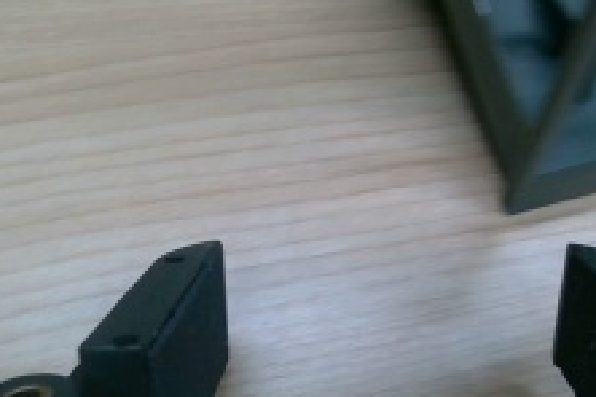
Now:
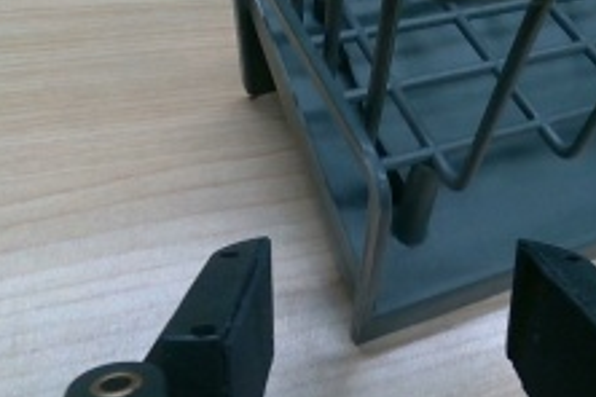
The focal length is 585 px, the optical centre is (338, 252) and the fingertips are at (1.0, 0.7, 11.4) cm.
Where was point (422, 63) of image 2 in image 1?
out of view
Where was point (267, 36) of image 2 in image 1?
out of view
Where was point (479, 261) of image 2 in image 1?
out of view
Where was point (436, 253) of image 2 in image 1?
out of view
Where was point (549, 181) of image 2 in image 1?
out of view
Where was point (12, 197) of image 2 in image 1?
[125, 55]
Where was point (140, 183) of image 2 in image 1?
[259, 49]
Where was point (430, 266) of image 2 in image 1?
out of view
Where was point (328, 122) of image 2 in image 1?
out of view
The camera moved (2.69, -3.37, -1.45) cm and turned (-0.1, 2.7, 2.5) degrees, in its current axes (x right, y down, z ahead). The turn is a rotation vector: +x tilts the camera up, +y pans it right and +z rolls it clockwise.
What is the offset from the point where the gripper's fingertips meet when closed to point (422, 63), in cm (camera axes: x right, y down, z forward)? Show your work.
In image 1: out of view, so can't triangulate
Depth by eye: about 16.5 cm
Right of the camera = (x - centre x) * depth / focal length = (422 - 338) * 16.5 / 585 = 2.4 cm
Down from the camera = (y - centre y) * depth / focal length = (63 - 252) * 16.5 / 585 = -5.3 cm
From the fingertips = (right, down, depth) - fingertips = (2.4, -5.3, 16.5) - (1.0, 0.7, 11.4) = (1.4, -6.0, 5.1) cm
Between the fingers? no
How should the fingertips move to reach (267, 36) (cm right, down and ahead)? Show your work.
In image 1: out of view, so can't triangulate
Depth by eye: about 14.9 cm
Right of the camera = (x - centre x) * depth / focal length = (267 - 338) * 14.9 / 585 = -1.8 cm
Down from the camera = (y - centre y) * depth / focal length = (36 - 252) * 14.9 / 585 = -5.5 cm
From the fingertips = (right, down, depth) - fingertips = (-1.8, -5.5, 14.9) - (1.0, 0.7, 11.4) = (-2.8, -6.2, 3.5) cm
Between the fingers? no
